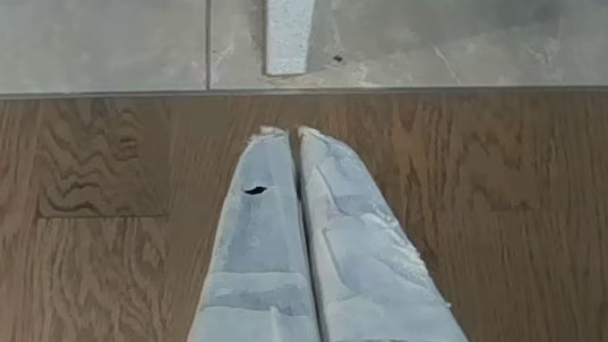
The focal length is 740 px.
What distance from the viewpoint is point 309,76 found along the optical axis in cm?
79.0

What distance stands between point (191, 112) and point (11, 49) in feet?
0.698

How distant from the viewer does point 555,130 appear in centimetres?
78.6

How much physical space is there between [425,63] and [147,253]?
354 mm

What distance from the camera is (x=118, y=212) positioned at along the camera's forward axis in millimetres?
721

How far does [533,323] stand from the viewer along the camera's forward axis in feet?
2.346

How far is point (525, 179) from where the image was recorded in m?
0.765

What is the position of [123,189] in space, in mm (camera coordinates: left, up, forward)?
(184, -20, 730)

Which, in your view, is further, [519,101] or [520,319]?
[519,101]

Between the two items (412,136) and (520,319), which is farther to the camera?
(412,136)

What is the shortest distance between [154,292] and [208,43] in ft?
0.909

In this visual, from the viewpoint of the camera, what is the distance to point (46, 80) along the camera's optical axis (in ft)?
2.513

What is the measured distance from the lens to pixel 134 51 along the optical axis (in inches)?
30.95

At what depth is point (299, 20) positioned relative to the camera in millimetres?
685

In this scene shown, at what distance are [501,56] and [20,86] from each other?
20.21 inches

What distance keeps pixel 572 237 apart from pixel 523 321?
10.0 cm

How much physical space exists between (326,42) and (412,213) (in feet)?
0.684

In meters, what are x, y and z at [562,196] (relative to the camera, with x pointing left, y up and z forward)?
(-0.254, -0.027, 0.762)

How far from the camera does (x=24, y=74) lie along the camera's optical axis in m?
0.767

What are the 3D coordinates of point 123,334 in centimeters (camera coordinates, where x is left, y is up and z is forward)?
(17.2, -15.6, 67.9)

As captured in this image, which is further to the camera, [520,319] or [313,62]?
[313,62]
